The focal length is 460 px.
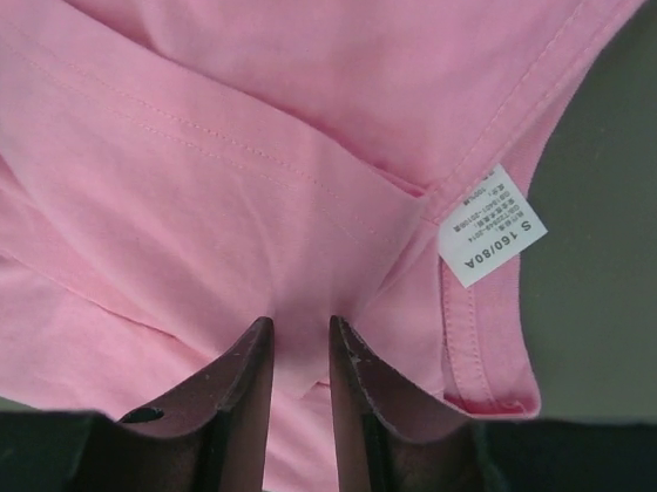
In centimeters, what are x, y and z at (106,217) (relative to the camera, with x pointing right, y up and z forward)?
(-7.5, 1.0, 15.2)

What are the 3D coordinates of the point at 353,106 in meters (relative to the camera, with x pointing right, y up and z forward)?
(0.007, 0.040, 0.134)

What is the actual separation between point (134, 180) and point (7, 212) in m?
0.064

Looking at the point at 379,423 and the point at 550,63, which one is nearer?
the point at 379,423

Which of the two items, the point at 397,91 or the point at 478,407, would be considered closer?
the point at 397,91

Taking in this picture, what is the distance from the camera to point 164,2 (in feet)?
0.441

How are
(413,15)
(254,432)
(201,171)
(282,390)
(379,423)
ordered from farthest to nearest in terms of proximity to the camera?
(282,390), (201,171), (413,15), (254,432), (379,423)

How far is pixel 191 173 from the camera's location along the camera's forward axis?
14.3cm

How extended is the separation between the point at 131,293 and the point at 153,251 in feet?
0.060

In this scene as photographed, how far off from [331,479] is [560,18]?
0.547 ft

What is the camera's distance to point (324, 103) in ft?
0.445

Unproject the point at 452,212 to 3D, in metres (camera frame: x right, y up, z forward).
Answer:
(0.037, 0.010, 0.138)

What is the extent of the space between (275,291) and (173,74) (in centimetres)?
7.3

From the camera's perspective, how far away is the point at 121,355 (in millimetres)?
178

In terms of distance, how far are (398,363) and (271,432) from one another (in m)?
0.058

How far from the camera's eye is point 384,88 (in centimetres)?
13.1

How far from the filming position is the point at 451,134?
5.06 inches

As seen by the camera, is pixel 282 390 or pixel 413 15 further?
pixel 282 390

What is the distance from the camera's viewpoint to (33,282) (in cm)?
17.7

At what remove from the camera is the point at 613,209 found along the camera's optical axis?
14.2 centimetres

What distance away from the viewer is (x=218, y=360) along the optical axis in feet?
0.336

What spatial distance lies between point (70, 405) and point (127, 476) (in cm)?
18.1

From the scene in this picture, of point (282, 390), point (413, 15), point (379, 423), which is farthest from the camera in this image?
point (282, 390)
